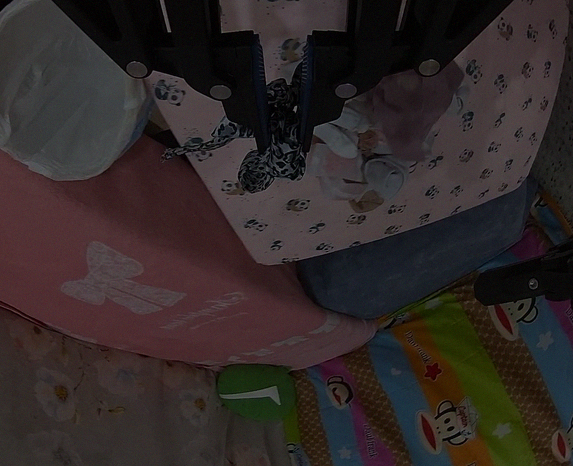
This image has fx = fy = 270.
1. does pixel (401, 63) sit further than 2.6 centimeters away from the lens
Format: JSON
{"estimate": true}
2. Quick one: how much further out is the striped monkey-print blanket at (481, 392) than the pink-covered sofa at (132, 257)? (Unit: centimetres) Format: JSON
{"estimate_cm": 20.8}
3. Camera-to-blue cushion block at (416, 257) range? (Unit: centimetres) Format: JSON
{"estimate_cm": 65.3}
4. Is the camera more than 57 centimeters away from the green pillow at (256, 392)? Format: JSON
{"estimate": true}
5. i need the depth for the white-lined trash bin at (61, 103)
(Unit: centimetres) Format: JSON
{"estimate_cm": 28.2}
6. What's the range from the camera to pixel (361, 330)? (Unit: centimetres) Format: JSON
{"estimate_cm": 94.2}
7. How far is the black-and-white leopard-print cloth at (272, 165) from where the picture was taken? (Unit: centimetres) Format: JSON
{"estimate_cm": 12.1}
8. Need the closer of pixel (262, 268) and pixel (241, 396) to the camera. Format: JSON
{"estimate": "pixel (262, 268)"}
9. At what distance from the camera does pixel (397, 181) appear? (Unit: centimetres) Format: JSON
{"estimate_cm": 29.6}
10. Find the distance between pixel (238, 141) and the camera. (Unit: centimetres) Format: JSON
{"estimate_cm": 30.2}
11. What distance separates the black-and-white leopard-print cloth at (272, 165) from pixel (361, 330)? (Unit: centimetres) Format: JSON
{"estimate_cm": 95.6}
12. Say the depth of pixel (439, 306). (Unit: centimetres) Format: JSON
{"estimate_cm": 85.3}
